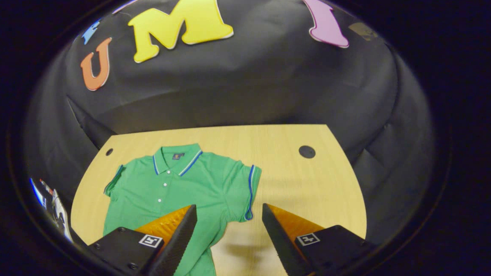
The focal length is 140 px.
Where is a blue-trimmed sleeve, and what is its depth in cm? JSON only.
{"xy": [242, 176], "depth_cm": 33.8}
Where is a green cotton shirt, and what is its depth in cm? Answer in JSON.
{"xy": [178, 178], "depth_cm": 34.1}
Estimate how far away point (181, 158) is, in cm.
39.5
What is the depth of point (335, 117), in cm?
38.4
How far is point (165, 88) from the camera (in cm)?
38.7
